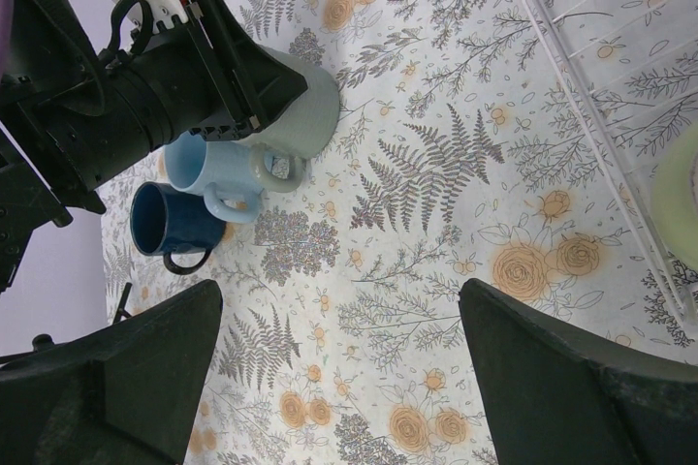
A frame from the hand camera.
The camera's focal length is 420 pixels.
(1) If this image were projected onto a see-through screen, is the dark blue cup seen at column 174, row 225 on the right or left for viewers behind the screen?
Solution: right
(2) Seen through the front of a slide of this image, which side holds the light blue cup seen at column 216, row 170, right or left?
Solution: left
